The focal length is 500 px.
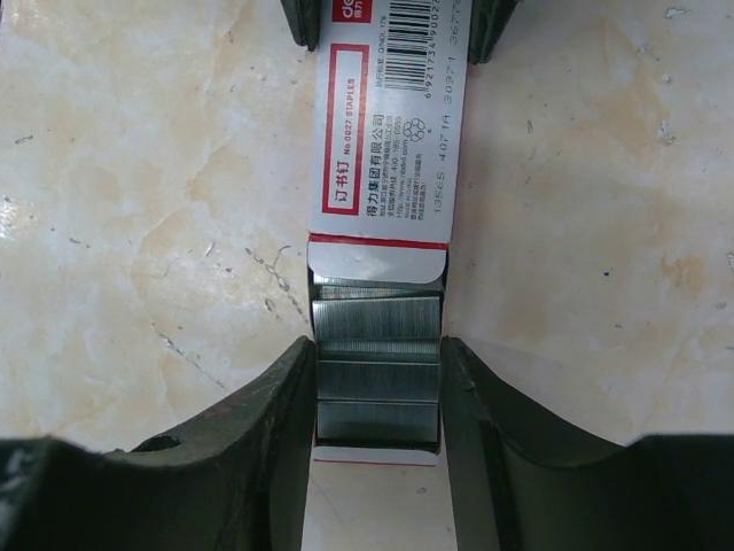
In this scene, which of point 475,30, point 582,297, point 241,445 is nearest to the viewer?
point 241,445

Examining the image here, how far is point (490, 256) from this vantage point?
5.66 inches

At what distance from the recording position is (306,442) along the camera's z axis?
0.374 feet

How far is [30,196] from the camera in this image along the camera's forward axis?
154mm

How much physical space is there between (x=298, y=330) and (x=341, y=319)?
0.064 ft

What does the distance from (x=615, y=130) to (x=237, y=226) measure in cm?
11.1

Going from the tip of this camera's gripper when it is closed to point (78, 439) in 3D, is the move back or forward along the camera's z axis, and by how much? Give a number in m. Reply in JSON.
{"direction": "forward", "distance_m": 0.021}

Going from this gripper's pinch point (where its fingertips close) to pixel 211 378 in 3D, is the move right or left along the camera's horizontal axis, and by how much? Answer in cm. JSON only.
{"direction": "left", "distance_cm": 5.4}

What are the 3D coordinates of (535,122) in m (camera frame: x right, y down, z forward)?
(0.047, -0.042, 0.135)

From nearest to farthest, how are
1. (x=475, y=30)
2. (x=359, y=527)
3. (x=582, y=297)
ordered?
(x=475, y=30)
(x=582, y=297)
(x=359, y=527)

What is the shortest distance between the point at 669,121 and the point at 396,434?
0.388ft

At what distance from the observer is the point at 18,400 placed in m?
0.17

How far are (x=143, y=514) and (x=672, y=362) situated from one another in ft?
0.49

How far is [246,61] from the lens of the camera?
0.458 ft

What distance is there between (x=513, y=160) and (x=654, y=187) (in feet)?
0.13

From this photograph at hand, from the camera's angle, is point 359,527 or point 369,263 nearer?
point 369,263

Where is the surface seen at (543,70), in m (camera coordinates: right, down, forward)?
(0.048, -0.056, 0.132)

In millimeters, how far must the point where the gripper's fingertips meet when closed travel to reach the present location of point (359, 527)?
66

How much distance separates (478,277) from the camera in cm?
14.5

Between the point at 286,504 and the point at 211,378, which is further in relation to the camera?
the point at 211,378

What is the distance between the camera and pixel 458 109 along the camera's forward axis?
127 mm

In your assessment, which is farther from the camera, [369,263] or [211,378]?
[211,378]

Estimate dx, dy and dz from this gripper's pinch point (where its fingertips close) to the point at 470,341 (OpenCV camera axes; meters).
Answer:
(0.026, -0.001, 0.001)

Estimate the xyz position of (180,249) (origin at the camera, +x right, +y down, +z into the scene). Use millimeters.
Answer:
(-56, -8, 152)

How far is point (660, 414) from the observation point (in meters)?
0.15

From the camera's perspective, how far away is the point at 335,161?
5.15 inches

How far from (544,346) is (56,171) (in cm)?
15.5
